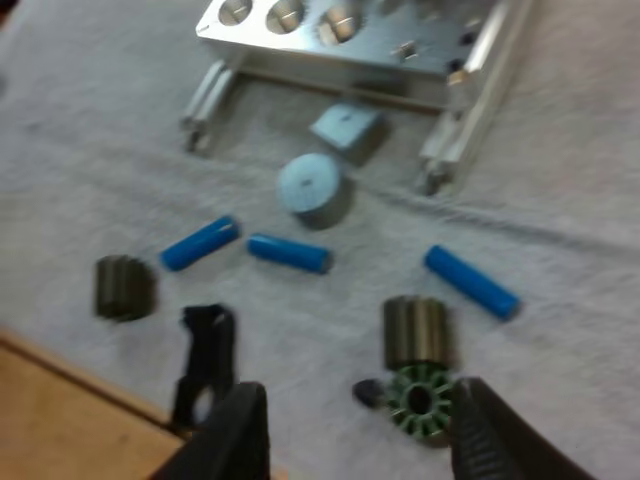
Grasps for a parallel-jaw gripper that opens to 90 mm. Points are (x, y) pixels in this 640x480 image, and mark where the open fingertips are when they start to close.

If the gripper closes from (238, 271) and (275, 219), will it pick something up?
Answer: Yes

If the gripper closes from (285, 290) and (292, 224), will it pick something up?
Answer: No

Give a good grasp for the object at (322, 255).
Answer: [[241, 250], [344, 261]]

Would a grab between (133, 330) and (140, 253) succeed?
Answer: Yes

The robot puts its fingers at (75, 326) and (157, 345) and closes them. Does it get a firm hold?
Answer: No

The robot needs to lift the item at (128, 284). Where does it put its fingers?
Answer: [[90, 309], [174, 277]]

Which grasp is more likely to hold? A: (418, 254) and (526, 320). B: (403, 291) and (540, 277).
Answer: A

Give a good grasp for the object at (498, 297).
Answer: [[422, 246], [524, 327]]

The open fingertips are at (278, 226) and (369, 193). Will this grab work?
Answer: Yes

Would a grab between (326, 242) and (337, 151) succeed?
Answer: No

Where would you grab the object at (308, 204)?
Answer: [[267, 205], [376, 186]]

